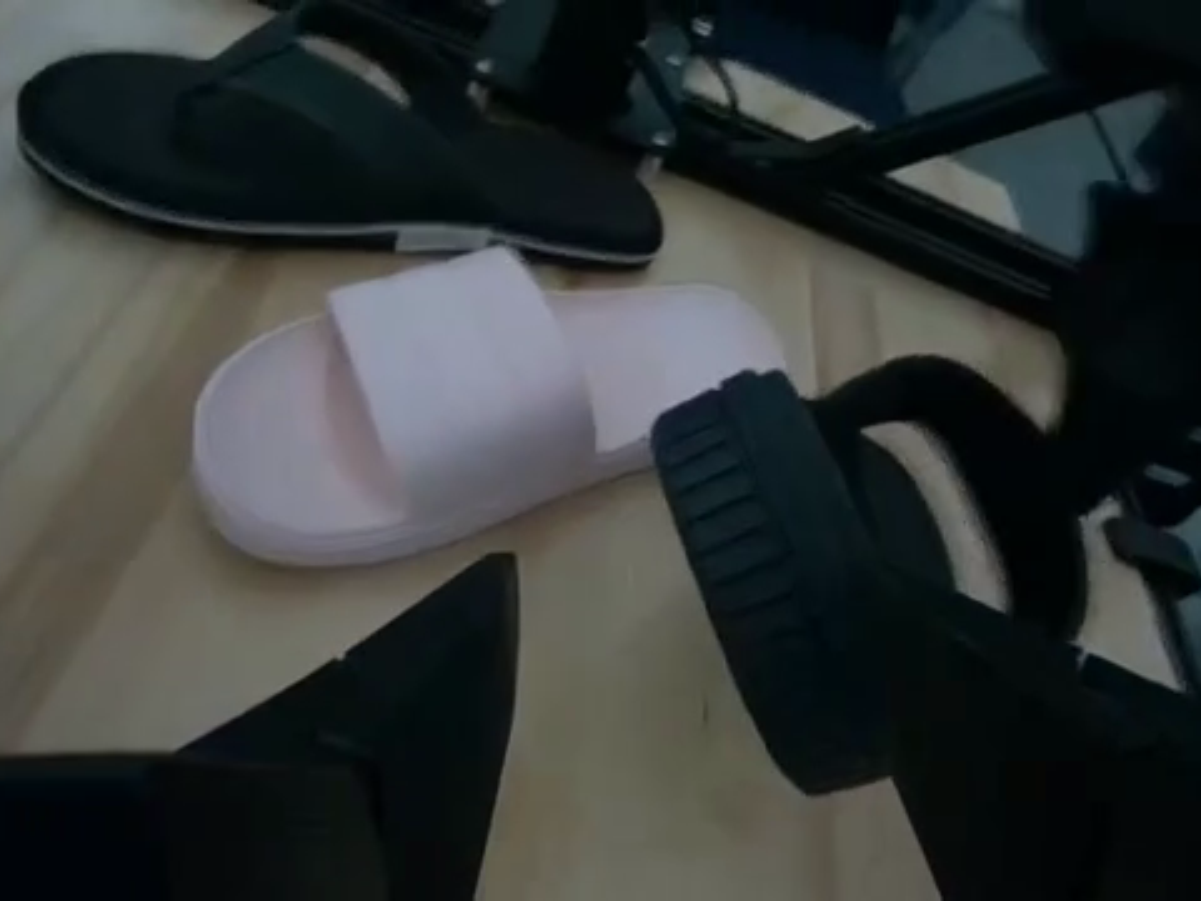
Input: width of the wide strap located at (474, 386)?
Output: About 72 millimetres, judging by the image.
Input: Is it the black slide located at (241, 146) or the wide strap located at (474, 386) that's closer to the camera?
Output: That would be the wide strap.
